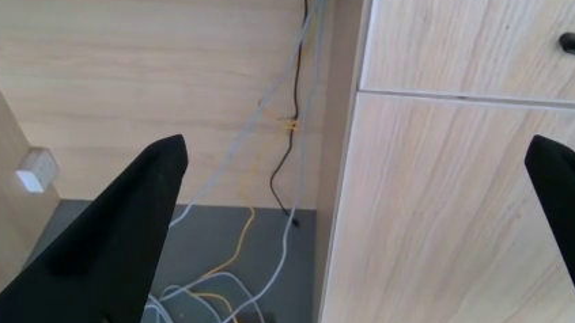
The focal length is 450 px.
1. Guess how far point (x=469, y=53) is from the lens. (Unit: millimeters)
Somewhere near 377 millimeters.
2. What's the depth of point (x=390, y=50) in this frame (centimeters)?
That's 38.2 centimeters.
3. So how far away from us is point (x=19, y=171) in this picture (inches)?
About 47.8 inches from the camera.
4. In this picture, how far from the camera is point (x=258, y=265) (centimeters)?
125.7 centimeters or so.
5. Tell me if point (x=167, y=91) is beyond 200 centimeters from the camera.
No.
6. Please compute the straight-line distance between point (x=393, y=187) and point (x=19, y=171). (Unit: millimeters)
Approximately 1053 millimeters.
